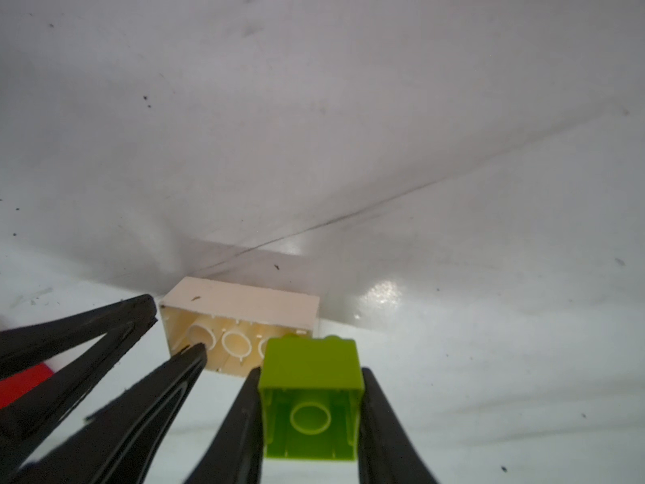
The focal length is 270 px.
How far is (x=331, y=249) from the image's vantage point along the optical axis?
0.112m

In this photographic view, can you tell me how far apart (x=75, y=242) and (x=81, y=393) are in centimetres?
6.7

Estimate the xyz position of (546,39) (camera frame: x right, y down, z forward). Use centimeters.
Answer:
(6.2, -5.3, 7.7)

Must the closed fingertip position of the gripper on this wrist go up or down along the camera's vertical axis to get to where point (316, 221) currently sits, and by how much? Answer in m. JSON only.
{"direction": "up", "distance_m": 0.055}

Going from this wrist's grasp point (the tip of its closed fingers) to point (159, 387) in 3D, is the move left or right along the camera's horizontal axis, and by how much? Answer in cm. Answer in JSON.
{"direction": "left", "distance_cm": 5.2}

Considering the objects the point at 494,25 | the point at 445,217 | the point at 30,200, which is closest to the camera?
the point at 494,25

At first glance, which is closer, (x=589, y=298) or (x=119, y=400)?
(x=119, y=400)

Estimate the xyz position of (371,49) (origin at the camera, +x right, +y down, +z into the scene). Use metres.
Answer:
(0.015, -0.056, 0.083)

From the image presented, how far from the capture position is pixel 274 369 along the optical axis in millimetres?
85

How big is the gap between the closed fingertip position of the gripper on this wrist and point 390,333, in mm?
45

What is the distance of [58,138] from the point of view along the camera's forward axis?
0.110 meters

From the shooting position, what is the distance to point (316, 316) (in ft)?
0.368

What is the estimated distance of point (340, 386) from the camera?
0.269ft

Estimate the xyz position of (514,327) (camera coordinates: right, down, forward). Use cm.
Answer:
(7.7, 3.2, 11.4)

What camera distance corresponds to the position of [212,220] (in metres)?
0.115

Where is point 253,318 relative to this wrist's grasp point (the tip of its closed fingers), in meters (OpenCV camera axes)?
(-0.023, -0.020, 0.009)

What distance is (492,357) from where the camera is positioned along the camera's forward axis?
0.397ft

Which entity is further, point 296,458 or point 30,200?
point 30,200

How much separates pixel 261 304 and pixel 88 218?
94 mm

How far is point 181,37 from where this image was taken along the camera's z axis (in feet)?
0.289

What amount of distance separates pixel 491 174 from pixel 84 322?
15.4 cm

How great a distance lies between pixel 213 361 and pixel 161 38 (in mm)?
117

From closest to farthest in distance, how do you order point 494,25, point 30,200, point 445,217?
point 494,25
point 445,217
point 30,200

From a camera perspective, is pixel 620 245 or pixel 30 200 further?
pixel 30 200

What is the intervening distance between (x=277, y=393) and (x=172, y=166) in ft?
0.293

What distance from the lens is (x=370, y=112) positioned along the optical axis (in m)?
0.090

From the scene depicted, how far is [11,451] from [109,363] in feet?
0.117
